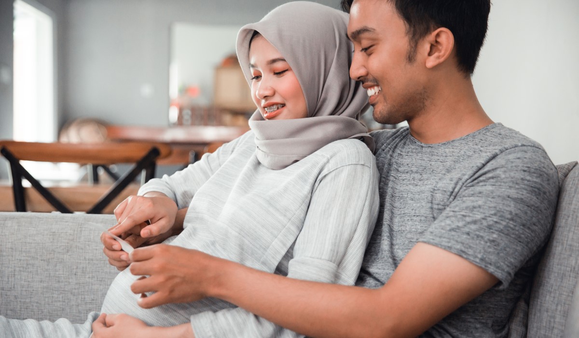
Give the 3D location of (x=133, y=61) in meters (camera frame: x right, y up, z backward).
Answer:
(-2.59, 1.79, -8.17)

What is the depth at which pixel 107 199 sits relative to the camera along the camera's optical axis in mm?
2135

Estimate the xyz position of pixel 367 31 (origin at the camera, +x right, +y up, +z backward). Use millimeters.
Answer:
(174, 307, -1099)

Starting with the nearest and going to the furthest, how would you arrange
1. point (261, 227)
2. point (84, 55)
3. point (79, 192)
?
point (261, 227) < point (79, 192) < point (84, 55)

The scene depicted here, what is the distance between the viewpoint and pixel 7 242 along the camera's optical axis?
4.42ft

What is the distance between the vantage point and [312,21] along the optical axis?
4.14ft

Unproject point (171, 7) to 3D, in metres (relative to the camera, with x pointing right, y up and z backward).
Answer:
(-1.97, 2.67, -8.17)

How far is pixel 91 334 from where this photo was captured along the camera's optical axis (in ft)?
3.45

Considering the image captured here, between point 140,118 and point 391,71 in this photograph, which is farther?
point 140,118

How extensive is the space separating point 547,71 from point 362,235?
121 centimetres

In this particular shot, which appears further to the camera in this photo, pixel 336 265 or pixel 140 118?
pixel 140 118

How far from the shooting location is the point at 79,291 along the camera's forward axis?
135 cm

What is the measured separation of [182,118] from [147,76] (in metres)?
0.90

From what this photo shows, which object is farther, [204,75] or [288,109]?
[204,75]

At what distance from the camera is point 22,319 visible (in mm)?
1336

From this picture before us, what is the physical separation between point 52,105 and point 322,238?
773 centimetres

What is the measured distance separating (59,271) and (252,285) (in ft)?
2.45

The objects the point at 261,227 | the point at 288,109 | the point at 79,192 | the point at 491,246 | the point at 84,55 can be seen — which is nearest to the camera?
the point at 491,246

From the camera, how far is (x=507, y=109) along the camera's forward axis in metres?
2.18

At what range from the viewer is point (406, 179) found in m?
1.06

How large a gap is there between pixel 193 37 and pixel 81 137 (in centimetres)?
242

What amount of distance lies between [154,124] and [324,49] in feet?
24.2

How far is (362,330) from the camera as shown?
83 cm
